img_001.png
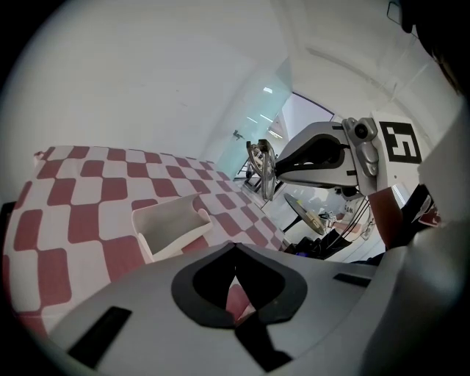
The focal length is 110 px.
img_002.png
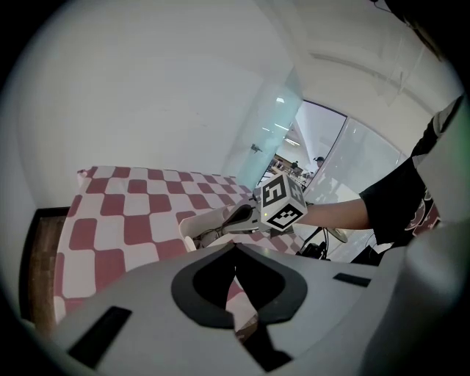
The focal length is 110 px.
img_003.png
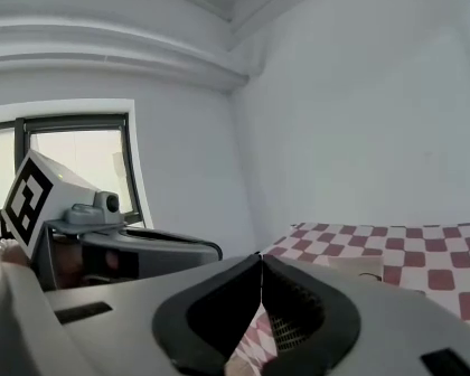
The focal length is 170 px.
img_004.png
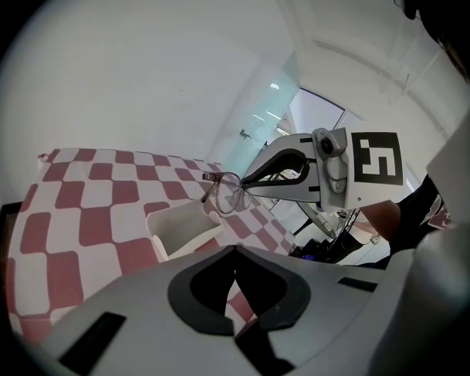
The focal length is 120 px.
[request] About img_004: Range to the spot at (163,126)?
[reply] Judging by eye, the spot at (163,126) is 33.0 inches from the camera.
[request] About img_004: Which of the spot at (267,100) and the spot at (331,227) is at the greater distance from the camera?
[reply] Of the spot at (267,100) and the spot at (331,227), the one farther from the camera is the spot at (267,100).
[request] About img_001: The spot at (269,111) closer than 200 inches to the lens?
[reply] Yes.
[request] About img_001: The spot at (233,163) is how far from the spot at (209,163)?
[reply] The Euclidean distance from the spot at (209,163) to the spot at (233,163) measures 52.8 inches.
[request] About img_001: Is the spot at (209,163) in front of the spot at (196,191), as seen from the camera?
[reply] No.
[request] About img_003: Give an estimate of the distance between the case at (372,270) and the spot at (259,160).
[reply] The segment joining the case at (372,270) and the spot at (259,160) has a length of 57.4 inches.
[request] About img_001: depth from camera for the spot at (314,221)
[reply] Relative to the camera, the spot at (314,221) sits at a depth of 49.1 inches.
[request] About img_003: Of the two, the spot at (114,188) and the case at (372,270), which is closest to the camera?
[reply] Of the spot at (114,188) and the case at (372,270), the shallower in depth is the case at (372,270).
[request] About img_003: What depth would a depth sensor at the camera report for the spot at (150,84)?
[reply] The estimated depth of the spot at (150,84) from the camera is 50.0 inches.
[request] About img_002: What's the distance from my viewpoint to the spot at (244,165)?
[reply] The depth of the spot at (244,165) is 67.1 inches.
